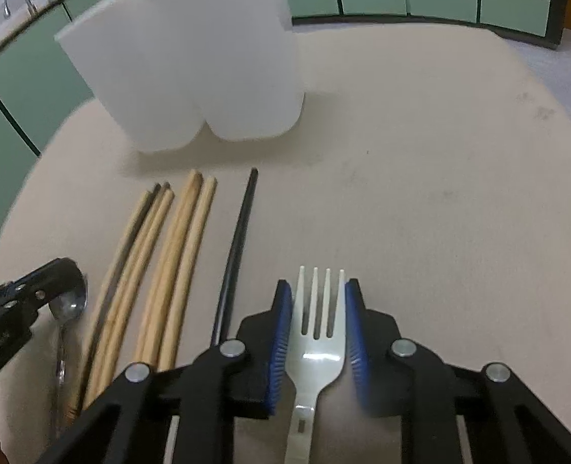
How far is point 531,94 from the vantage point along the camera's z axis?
159 millimetres

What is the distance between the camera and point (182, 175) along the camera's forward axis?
20.0 cm

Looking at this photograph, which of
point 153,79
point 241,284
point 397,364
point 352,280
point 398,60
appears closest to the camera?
point 397,364

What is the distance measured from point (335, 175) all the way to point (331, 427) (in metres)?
0.123

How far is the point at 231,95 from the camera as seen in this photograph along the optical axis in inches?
6.64

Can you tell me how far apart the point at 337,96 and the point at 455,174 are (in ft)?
0.338

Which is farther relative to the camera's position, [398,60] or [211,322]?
[398,60]

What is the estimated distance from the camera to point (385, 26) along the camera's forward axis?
0.254 m

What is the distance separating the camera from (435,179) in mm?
145

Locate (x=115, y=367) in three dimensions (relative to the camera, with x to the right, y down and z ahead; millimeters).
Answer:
(-91, 72, 136)

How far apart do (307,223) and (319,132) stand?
0.068 meters

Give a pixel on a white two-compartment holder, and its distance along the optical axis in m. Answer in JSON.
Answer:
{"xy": [199, 49], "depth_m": 0.141}

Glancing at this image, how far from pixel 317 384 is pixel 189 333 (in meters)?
0.065

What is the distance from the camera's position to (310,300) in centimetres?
12.9

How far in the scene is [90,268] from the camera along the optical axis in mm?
178

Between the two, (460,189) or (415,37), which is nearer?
(460,189)

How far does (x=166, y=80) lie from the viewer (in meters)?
0.172

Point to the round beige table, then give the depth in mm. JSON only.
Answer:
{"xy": [469, 212], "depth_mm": 130}

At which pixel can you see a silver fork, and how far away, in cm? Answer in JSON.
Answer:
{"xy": [319, 354], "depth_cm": 11.3}

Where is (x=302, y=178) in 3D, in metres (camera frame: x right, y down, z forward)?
(0.009, -0.029, 0.170)

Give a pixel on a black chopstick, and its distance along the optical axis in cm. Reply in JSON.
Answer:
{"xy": [240, 237], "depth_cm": 15.6}
